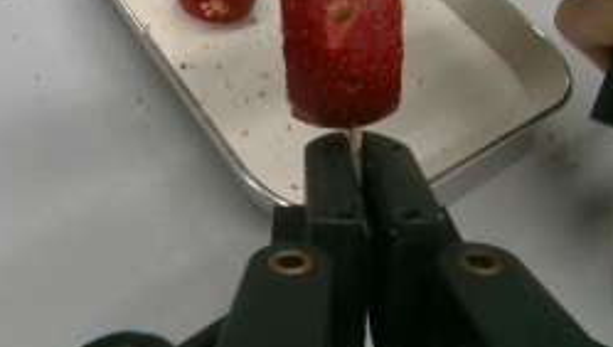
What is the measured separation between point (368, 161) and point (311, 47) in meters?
0.023

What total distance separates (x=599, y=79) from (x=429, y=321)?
0.711 feet

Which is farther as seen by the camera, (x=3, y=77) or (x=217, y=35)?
(x=217, y=35)

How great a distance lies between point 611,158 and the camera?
0.215m

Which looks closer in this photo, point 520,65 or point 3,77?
point 3,77

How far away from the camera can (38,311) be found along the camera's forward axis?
0.122 meters

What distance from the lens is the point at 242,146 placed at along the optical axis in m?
0.161

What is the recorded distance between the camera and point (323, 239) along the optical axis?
0.251ft

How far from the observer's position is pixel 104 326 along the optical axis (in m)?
0.125

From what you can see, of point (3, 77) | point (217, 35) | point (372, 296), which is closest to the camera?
point (372, 296)

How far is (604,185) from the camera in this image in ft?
0.668

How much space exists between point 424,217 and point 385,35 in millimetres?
29

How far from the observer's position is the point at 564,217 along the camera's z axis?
18.8 cm

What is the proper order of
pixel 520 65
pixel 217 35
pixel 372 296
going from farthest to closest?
pixel 520 65 > pixel 217 35 > pixel 372 296

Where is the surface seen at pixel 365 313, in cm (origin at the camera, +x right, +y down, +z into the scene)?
(0.9, 2.1, 7.9)

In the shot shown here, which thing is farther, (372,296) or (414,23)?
(414,23)

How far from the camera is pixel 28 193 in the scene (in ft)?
0.449

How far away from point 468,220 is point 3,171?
13.8 cm

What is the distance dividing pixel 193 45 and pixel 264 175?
55 mm

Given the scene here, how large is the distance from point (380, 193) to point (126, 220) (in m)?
0.083

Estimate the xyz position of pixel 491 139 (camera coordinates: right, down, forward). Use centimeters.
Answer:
(6.8, -1.3, 19.7)

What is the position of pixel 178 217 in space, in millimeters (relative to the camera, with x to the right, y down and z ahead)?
(-35, 12, 145)

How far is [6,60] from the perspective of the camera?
0.157 m
